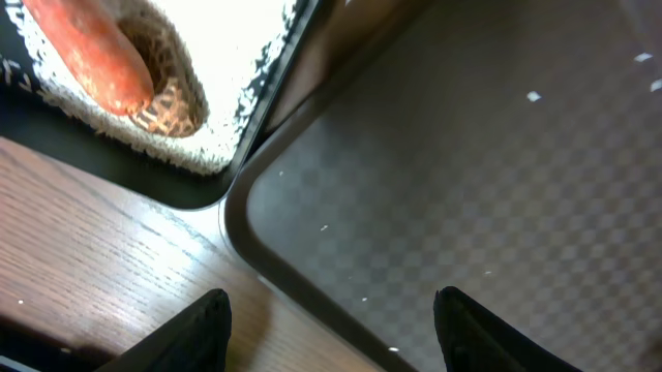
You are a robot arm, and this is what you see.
The up/down move of the end effector in its own frame that lines it up with the black tray at (35, 124) is 25 mm up.
To line up with the black tray at (35, 124), the gripper must shift left.
